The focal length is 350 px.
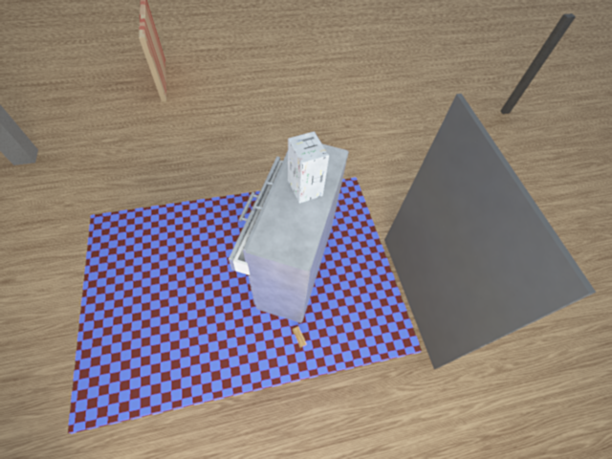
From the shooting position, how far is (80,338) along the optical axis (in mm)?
1161

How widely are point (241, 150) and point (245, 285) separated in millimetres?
1526

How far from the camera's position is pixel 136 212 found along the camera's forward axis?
142.6cm

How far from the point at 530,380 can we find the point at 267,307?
1556mm

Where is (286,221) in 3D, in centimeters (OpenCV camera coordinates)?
(-5.2, -2.2, 93.0)

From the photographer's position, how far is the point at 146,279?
4.199 ft

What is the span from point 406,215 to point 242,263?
1.154 metres

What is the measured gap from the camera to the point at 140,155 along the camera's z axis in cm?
249.8

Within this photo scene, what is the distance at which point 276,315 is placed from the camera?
1233mm

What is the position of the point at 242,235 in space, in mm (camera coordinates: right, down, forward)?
(-183, 18, 1009)

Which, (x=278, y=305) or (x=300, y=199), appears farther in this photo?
(x=278, y=305)

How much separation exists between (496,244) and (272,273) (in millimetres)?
809

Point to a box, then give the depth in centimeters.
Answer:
(307, 166), 84.5 centimeters

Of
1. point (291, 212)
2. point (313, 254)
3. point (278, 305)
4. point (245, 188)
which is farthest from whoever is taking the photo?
point (245, 188)

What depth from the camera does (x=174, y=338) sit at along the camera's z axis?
1178 mm

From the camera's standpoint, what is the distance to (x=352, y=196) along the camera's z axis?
1528mm

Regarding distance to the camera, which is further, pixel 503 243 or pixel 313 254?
pixel 503 243

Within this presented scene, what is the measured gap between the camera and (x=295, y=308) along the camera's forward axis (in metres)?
1.116
